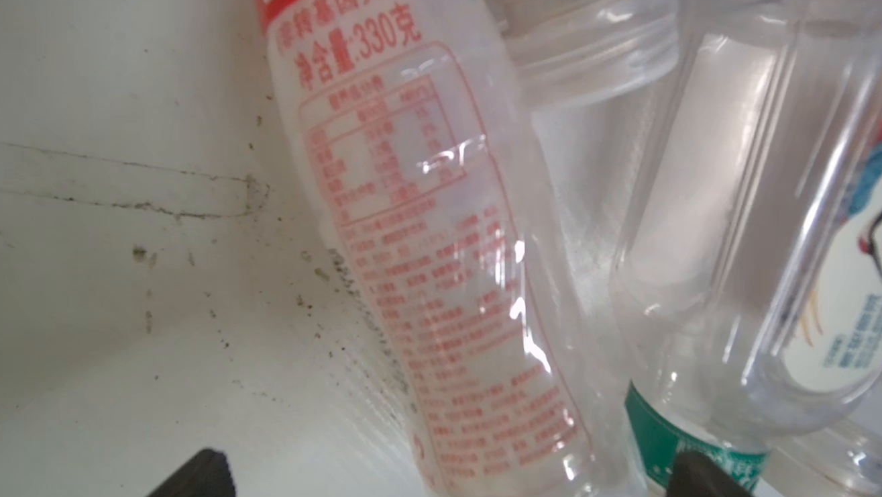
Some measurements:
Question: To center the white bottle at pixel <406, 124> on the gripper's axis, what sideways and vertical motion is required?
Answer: left 8 mm and up 66 mm

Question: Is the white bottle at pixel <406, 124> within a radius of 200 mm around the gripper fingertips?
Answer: yes

